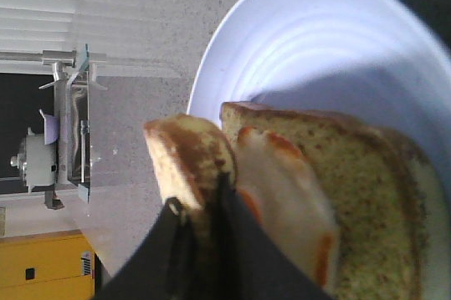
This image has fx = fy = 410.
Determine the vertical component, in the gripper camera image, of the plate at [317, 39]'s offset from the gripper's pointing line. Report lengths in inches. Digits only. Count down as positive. -1.4
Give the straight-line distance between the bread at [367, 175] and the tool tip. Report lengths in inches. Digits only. 2.4
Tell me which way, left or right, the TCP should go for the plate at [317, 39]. right
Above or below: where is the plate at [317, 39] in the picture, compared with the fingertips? above
